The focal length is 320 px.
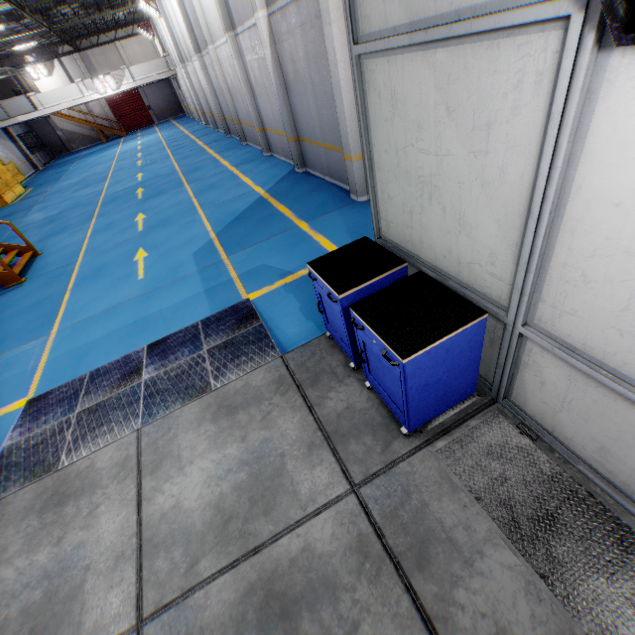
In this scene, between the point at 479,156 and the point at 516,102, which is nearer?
the point at 516,102

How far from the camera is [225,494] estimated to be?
313 centimetres

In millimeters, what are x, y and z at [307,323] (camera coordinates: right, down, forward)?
(-166, 103, 5059)

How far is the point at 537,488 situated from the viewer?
2578mm

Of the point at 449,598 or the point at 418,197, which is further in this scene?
the point at 418,197

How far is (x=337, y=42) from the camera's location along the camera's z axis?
6031 mm

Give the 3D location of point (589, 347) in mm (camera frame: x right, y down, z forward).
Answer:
(1783, 198, 2078)

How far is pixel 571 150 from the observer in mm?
1658

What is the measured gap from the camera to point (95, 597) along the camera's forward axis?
2.74 m

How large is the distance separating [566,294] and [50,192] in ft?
88.3

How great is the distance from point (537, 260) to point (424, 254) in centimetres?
128

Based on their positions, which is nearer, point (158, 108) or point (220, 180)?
point (220, 180)

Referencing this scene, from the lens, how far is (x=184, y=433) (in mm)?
3797

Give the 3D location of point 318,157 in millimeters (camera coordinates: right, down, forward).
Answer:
(45, -4838, 9586)

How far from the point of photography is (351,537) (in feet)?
8.63

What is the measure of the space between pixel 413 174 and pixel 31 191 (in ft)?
96.4

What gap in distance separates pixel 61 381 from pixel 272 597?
514 cm

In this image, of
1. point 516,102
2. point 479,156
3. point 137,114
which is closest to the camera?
point 516,102

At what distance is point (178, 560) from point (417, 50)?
451cm

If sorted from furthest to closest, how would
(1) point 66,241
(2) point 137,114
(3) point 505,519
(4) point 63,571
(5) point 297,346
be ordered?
(2) point 137,114, (1) point 66,241, (5) point 297,346, (4) point 63,571, (3) point 505,519

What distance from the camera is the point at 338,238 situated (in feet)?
22.6

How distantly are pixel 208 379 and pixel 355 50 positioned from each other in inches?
158

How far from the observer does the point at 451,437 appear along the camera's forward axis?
9.96 ft
